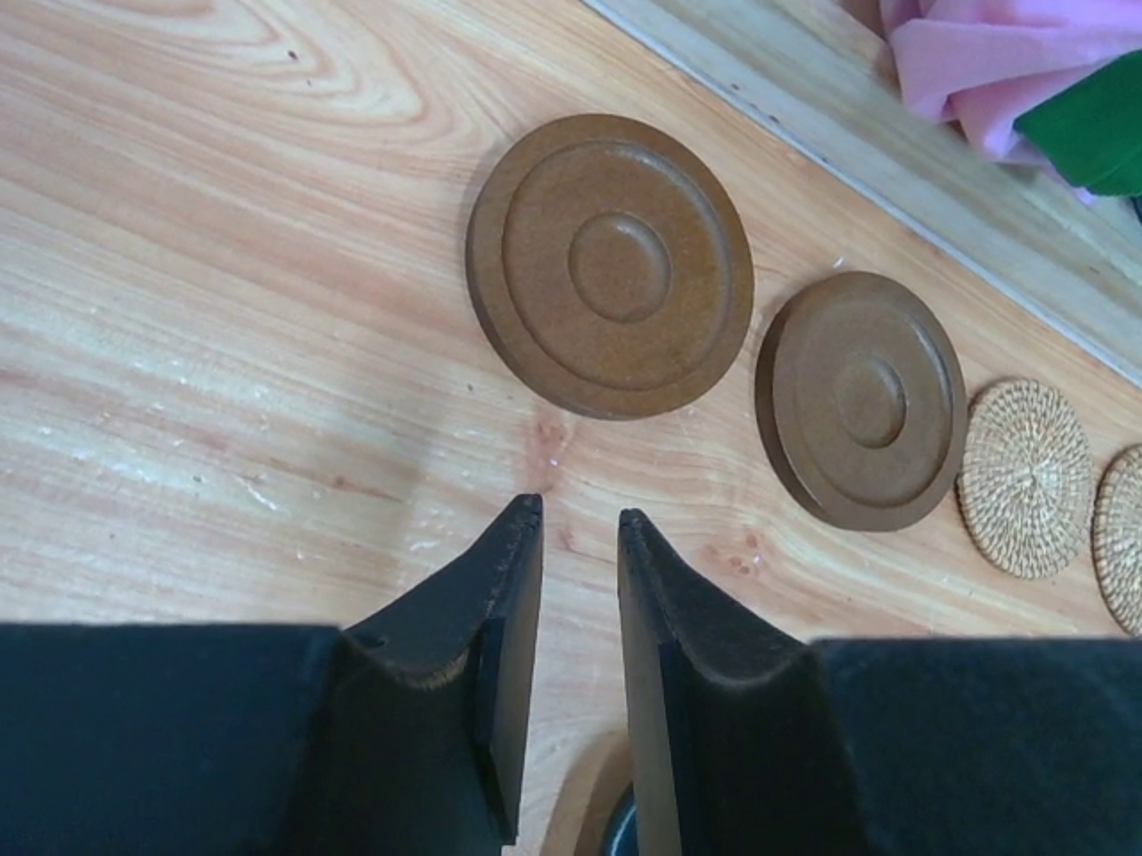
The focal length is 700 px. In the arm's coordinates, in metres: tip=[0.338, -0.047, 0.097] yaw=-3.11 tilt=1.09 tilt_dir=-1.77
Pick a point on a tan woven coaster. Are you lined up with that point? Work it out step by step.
Tan woven coaster: pixel (1028, 468)
Where the gripper would land if lowered vertically: (473, 529)
Gap right in the picture ~ 0.268 m
Gap up in the picture ~ 0.038 m
Picture right, in the arm's axes = (cos(yaw), sin(yaw)) = (cos(-3.11), sin(-3.11)) = (-1.000, -0.032)
Picture up, in the arm's axes = (-sin(yaw), cos(yaw)) = (0.032, -1.000)
Move = gap right * picture right + gap up * picture up = 0.268 * (-1.000, -0.032) + 0.038 * (0.032, -1.000) = (-0.267, -0.047) m
Goal = tip + move = (0.338, -0.047) + (-0.267, -0.047) = (0.071, -0.094) m
Length of the move = sqrt((-0.267)**2 + (-0.047)**2) = 0.271 m
Lined up (within 0.02 m)? 0.271 >= 0.02, so no
